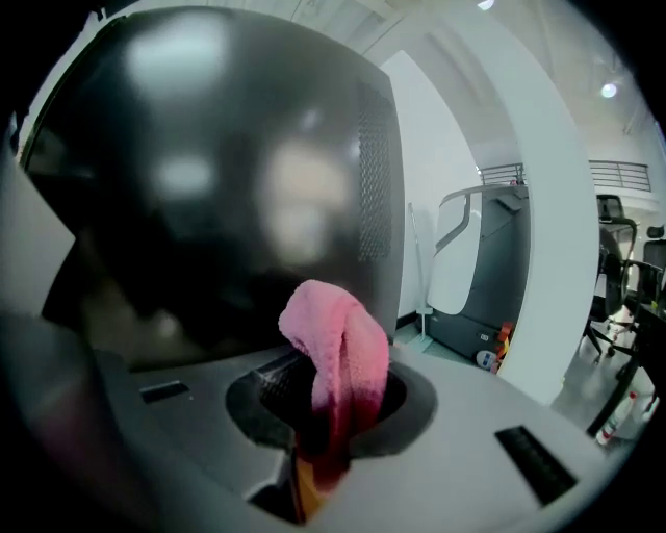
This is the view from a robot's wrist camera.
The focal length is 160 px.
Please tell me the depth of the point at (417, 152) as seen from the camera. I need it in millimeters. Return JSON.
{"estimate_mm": 1129}
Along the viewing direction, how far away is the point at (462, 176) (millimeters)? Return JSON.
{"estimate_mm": 1708}
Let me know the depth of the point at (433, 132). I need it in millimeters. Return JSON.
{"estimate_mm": 1283}
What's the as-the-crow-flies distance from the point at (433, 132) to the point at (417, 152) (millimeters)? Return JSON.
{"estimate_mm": 641}
